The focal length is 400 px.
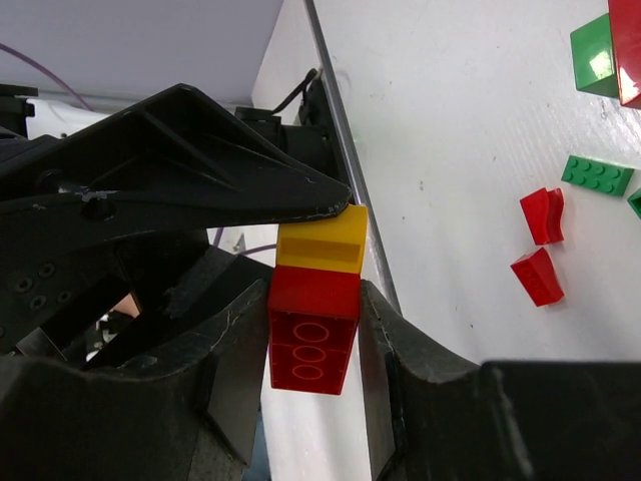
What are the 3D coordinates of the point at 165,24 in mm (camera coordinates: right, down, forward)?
(-265, -347, 633)

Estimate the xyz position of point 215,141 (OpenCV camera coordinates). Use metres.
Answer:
(-0.045, -0.038, 0.155)

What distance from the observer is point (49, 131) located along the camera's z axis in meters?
0.41

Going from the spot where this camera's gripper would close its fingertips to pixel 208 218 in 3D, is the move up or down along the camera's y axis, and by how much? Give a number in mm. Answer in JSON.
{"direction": "up", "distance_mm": 25}

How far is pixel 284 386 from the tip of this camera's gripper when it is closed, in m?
0.05

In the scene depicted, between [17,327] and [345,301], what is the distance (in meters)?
0.11

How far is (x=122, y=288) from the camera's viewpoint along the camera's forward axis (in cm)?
18.2

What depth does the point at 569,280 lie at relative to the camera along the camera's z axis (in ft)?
0.79

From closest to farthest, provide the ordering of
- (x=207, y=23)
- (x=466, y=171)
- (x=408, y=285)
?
(x=466, y=171)
(x=408, y=285)
(x=207, y=23)

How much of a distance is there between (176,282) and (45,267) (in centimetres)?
6.9

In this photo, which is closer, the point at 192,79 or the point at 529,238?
the point at 529,238

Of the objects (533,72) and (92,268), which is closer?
(92,268)

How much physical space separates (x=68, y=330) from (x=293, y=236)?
0.378 ft

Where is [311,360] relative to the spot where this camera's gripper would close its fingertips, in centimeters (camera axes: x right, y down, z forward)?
(-0.1, 3.0, 0.7)

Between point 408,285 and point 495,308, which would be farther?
point 408,285

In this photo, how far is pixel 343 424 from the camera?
544 millimetres

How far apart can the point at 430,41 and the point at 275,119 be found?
0.646 feet

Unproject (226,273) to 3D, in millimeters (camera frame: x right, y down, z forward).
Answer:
(-53, 18, 204)

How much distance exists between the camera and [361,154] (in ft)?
1.50

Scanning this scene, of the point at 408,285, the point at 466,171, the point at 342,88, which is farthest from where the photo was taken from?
the point at 342,88

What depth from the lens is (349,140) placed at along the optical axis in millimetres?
483

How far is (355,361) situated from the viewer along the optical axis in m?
0.50

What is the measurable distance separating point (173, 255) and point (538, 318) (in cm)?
23.3

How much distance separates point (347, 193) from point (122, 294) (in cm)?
11.9

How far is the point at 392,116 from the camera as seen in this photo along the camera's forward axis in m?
0.40

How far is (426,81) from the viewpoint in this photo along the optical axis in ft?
1.16

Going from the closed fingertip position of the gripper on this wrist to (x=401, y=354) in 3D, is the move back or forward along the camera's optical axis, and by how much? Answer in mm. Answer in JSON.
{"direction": "back", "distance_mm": 71}
